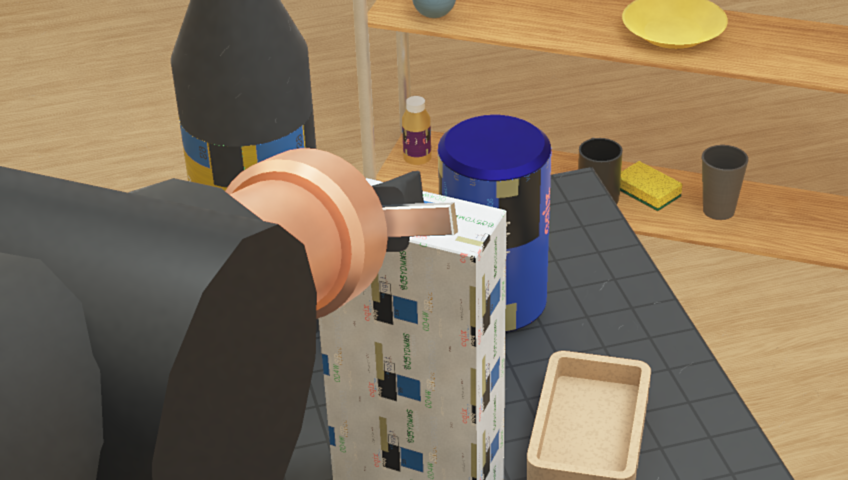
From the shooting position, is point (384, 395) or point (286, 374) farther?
point (384, 395)

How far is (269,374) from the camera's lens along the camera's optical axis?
1.451 ft

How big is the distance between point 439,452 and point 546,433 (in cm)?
10.7

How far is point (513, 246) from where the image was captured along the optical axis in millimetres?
870

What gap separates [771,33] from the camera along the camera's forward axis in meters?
2.164

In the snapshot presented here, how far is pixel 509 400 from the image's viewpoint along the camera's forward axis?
0.867 m

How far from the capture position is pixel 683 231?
2.285 metres

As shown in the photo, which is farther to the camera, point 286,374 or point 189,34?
point 189,34

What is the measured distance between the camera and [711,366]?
0.886 meters

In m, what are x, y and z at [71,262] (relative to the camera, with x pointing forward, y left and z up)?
(0.399, 0.094, -0.006)

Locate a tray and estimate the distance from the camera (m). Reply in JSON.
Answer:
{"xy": [589, 419], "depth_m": 0.848}

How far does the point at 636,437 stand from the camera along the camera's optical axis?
0.815 meters

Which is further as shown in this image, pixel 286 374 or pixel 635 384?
pixel 635 384

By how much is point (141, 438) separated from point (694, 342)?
0.574 meters

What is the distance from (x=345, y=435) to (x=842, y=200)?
171.9 cm

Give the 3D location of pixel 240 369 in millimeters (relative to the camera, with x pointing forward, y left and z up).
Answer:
(421, 52, -37)

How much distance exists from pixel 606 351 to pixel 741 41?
1.344m

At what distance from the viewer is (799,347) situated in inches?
81.81
